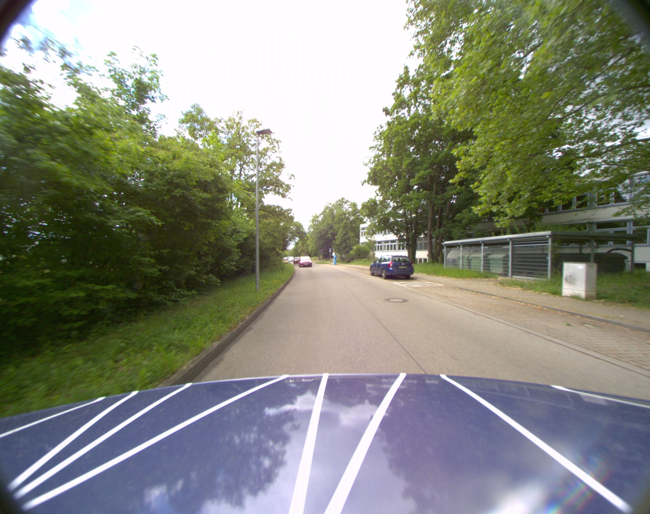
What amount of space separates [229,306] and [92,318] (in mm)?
2678

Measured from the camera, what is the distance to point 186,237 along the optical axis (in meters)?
6.58

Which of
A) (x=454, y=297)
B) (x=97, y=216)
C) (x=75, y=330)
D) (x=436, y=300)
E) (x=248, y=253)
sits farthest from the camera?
(x=248, y=253)

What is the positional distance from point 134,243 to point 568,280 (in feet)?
41.1

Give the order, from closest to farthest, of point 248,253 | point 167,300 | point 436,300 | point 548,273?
point 167,300, point 436,300, point 548,273, point 248,253

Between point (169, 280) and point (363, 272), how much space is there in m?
17.8

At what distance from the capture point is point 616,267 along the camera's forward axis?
1104 centimetres

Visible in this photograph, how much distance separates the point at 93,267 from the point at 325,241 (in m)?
68.3

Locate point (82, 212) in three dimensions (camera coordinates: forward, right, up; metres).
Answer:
(3.41, -3.64, 0.70)

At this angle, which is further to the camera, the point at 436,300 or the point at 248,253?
the point at 248,253

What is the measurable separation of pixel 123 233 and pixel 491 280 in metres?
16.1

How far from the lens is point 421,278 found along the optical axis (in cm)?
1531

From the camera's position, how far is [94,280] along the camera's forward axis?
14.1 ft

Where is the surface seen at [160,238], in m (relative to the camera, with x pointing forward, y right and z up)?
(5.80, -4.23, 0.54)

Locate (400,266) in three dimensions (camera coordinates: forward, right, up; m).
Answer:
(13.53, 4.42, -0.43)

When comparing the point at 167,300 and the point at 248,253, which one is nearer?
the point at 167,300

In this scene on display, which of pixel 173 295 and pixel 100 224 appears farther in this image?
pixel 173 295

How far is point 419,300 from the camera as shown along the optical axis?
8542 mm

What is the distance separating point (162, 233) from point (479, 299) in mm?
10284

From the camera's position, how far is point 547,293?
25.8 ft

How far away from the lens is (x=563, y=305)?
6.88 metres

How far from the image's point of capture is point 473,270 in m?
16.1

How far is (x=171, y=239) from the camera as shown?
602 cm
